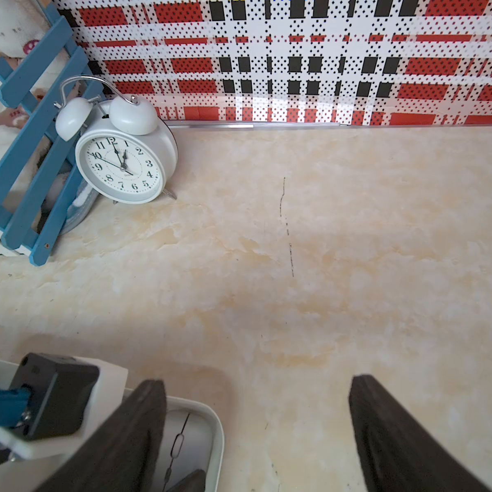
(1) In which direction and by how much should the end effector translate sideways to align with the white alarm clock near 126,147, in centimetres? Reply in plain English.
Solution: The off-center distance of the white alarm clock near 126,147 from the gripper centerline is 15.1 cm left.
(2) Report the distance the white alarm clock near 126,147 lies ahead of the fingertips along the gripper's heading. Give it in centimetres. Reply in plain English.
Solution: The remaining forward travel before the fingers are even with the white alarm clock near 126,147 is 27.3 cm.
